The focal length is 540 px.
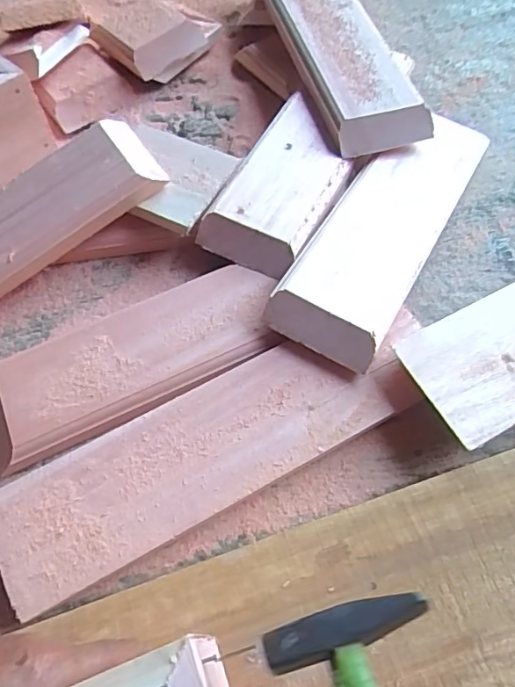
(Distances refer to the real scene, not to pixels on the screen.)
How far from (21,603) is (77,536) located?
62mm

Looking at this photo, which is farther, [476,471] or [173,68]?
[173,68]

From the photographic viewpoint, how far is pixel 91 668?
0.32 metres

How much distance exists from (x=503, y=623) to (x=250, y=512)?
0.695 ft

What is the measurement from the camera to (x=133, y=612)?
1.366ft

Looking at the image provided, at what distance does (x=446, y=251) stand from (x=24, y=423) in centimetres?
47.2

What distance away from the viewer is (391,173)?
599mm

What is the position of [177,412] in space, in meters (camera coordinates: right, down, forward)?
(-0.073, 0.063, 0.494)

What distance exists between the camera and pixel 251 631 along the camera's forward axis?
1.338ft

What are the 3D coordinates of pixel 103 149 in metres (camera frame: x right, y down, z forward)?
(-0.166, -0.209, 0.584)

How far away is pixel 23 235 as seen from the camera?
0.56 m

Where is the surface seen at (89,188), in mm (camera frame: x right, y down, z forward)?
(-174, -161, 562)

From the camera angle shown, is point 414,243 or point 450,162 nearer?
point 414,243

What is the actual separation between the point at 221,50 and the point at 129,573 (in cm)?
69.8

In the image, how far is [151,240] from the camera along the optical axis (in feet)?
2.00

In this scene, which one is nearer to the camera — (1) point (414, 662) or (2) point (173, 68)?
(1) point (414, 662)

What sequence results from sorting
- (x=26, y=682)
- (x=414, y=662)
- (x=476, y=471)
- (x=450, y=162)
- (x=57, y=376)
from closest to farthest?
1. (x=26, y=682)
2. (x=414, y=662)
3. (x=476, y=471)
4. (x=57, y=376)
5. (x=450, y=162)

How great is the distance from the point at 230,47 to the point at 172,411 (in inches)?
22.57

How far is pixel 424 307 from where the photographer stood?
22.49 inches

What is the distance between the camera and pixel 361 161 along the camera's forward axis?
60.9 centimetres

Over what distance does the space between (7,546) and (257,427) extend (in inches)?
9.02

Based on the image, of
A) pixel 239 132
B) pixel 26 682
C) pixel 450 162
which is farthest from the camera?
pixel 239 132

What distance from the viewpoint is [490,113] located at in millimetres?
708
